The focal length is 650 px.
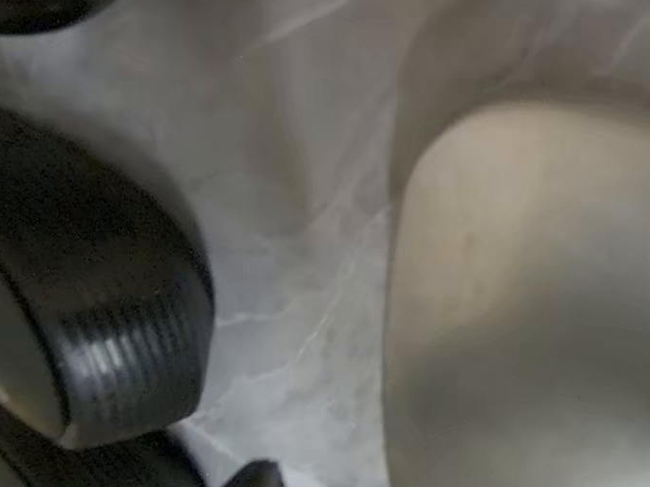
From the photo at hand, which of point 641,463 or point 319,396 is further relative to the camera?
point 319,396

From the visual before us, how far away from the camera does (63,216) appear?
0.143 meters

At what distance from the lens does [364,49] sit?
9.9 centimetres

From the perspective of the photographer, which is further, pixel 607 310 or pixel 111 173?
pixel 111 173

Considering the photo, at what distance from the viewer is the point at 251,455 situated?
0.623ft

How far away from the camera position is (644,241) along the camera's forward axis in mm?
72

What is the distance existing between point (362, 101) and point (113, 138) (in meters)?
0.065

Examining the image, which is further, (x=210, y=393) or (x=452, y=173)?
(x=210, y=393)

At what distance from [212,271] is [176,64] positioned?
0.045m

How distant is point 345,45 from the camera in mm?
101

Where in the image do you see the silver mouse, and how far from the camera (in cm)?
(586,353), 8.1 cm

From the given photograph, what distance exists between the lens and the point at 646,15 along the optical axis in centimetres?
6.9

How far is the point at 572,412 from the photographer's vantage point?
3.35 inches

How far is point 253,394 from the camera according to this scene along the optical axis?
0.173m

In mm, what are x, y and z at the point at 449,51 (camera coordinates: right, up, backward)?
(17, 25, -90)

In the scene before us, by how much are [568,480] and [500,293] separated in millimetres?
27

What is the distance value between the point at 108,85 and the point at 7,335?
0.045m

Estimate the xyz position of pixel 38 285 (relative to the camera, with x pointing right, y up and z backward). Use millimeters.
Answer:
(-46, -5, -138)
